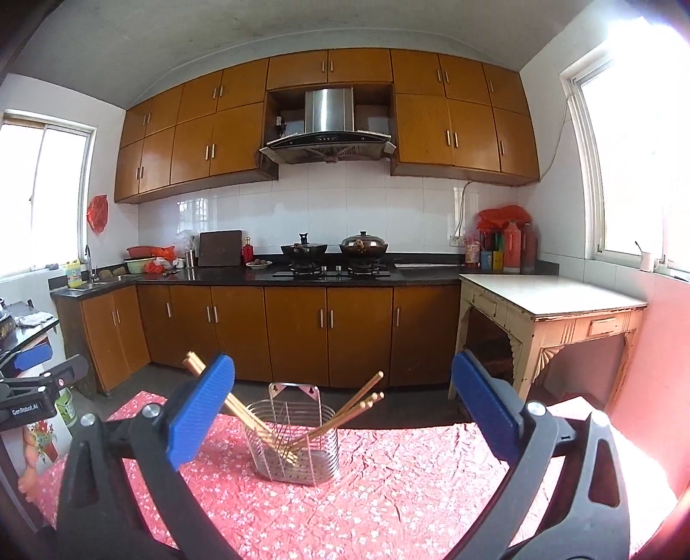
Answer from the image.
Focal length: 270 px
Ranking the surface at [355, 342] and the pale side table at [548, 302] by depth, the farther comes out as the surface at [355, 342].
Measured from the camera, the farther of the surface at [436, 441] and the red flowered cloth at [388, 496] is the surface at [436, 441].
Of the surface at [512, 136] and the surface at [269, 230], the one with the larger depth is the surface at [269, 230].
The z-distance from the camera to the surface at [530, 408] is six centimetres.
